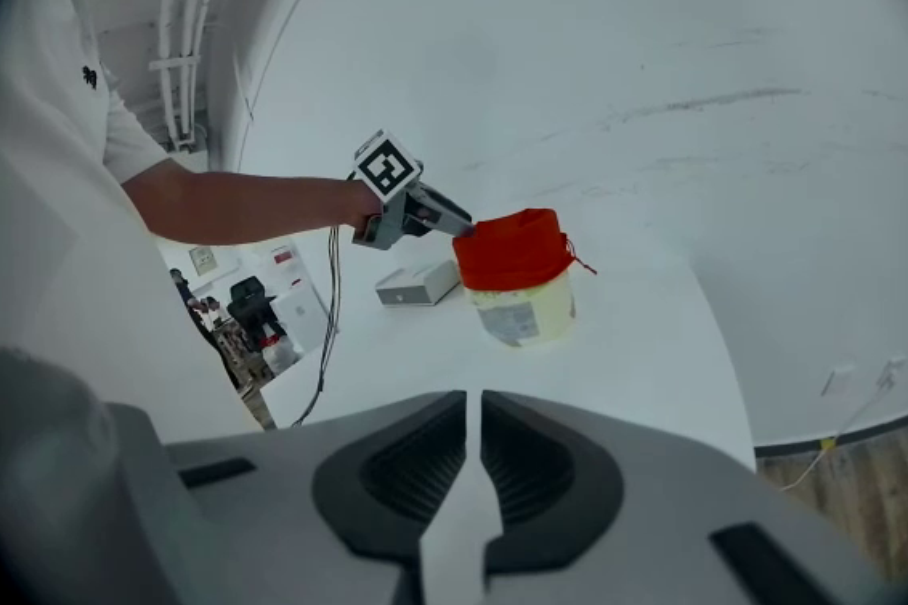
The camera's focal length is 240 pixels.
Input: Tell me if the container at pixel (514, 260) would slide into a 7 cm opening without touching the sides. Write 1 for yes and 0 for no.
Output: 0
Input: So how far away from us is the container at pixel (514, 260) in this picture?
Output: 32.5 cm or so.
